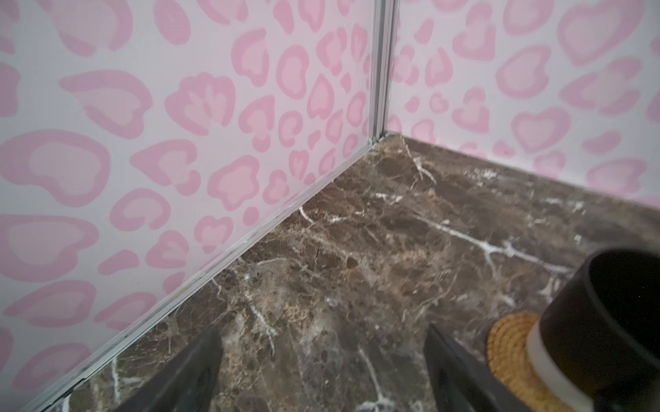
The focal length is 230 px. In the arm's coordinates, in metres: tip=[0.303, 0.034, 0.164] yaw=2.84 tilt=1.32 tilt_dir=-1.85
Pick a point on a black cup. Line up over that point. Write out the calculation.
Black cup: pixel (585, 315)
Where the gripper would land: below the image
Error right in the image ≈ 0.169 m
Error up in the image ≈ 0.029 m
Image right, in the arm's axes = (cos(yaw), sin(yaw)) = (cos(2.84), sin(2.84)) = (-0.955, 0.297)
Image up, in the arm's axes = (-sin(yaw), cos(yaw)) = (-0.297, -0.955)
Move = error right · image right + error up · image up = 0.169 · (-0.955, 0.297) + 0.029 · (-0.297, -0.955) = (-0.170, 0.022) m
New position = tip + move = (0.303, 0.034) + (-0.170, 0.022) = (0.133, 0.056) m
Length of the move = √((-0.170)² + 0.022²) = 0.171 m
Lined up before the move (within 0.02 m)? 0.171 ≥ 0.02, so no
